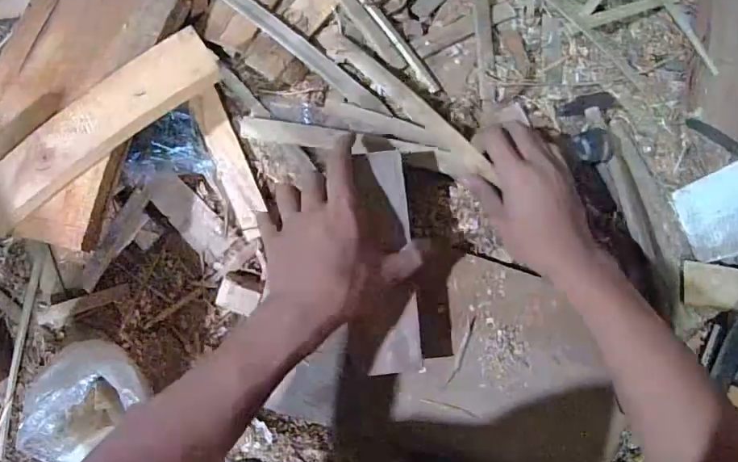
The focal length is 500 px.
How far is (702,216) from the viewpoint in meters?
0.47

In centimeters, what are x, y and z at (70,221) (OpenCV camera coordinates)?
(-25.8, -1.9, 37.6)

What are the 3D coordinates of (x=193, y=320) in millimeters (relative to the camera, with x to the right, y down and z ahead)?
(-175, 85, 467)

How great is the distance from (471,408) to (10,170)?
0.49 metres

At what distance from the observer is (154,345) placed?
46.3 cm

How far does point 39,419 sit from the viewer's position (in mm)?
383

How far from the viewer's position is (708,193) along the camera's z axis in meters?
0.45

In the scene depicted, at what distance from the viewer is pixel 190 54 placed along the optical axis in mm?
388

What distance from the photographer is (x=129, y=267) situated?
461 mm

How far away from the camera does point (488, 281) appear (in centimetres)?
45.0

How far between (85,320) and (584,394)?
0.53 metres

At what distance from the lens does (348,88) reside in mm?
471

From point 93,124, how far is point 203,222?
0.15 m

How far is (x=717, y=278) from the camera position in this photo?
483mm

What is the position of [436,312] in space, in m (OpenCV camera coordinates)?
(0.063, 0.074, 0.450)

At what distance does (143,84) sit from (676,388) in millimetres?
472

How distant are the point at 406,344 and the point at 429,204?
13.6cm

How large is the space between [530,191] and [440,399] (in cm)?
21.5
